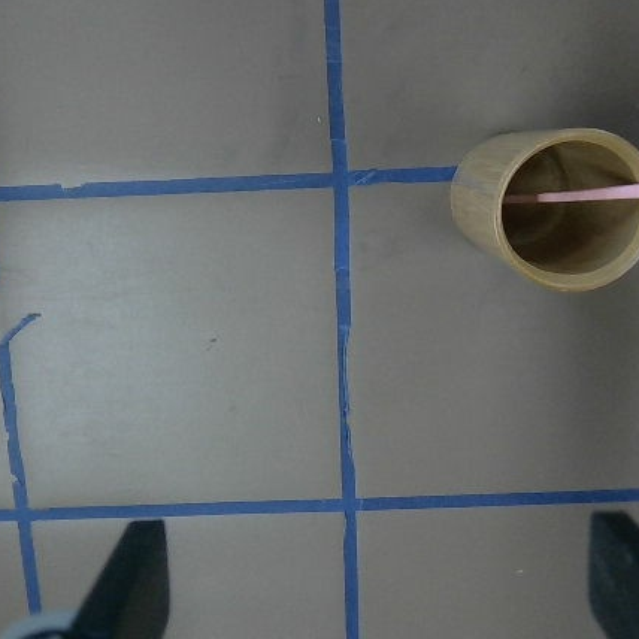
Laterally, the holder at column 481, row 203 lies away from the gripper tips by 2.9 in to the right.
The forward distance from the fingertips along the gripper's pointing direction to the holder at column 481, row 203 is 8.8 in.
To point right at the holder at column 481, row 203, the image-frame shift for the gripper is up.
